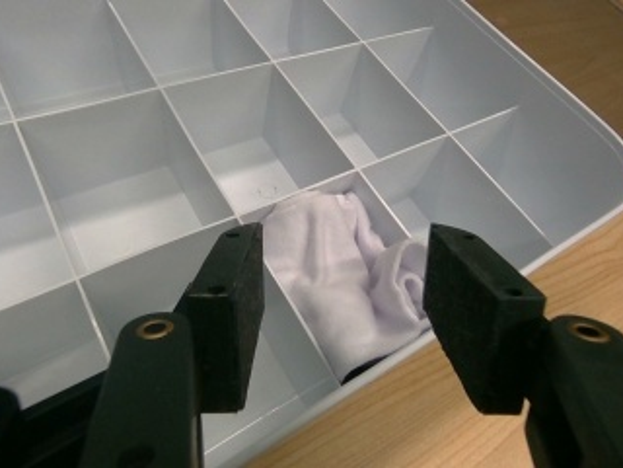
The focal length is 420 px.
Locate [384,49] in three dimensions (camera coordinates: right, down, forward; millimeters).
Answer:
(53, -133, 306)

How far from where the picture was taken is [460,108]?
319mm

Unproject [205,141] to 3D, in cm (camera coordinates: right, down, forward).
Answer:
(-7.1, -6.2, 28.3)

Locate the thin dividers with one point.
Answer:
[183,129]

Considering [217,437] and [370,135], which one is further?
[370,135]

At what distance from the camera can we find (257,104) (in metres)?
0.28

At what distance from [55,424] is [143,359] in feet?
0.06

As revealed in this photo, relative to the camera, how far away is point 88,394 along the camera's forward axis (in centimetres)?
6.6

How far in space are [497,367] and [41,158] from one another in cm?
23.9

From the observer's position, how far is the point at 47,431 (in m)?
0.06

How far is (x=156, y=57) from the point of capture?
0.30m

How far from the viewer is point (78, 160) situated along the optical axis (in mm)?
237

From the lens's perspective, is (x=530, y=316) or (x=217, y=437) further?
(x=217, y=437)

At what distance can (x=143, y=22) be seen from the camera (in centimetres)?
27.9

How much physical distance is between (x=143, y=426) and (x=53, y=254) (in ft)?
0.74

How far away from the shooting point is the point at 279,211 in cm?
22.7

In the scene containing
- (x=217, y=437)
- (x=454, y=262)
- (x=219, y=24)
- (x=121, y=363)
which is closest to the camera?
(x=121, y=363)
